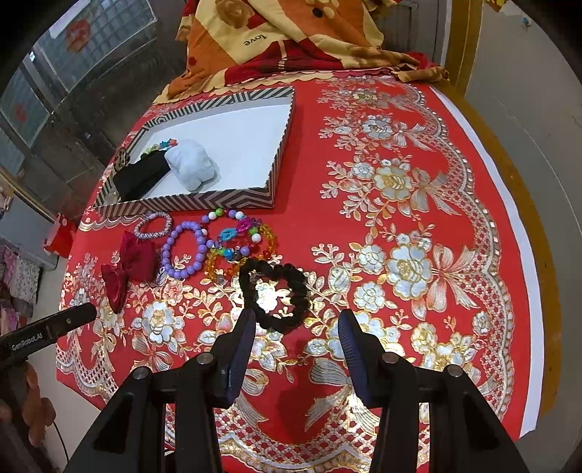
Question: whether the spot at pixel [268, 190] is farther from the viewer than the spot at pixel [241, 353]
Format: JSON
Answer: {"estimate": true}

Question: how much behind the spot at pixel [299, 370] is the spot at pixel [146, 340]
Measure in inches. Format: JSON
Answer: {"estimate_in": 1.1}

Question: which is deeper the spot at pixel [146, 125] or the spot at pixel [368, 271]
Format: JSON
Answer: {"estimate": "spot at pixel [146, 125]"}

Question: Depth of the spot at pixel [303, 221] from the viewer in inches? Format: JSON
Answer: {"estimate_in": 8.9}

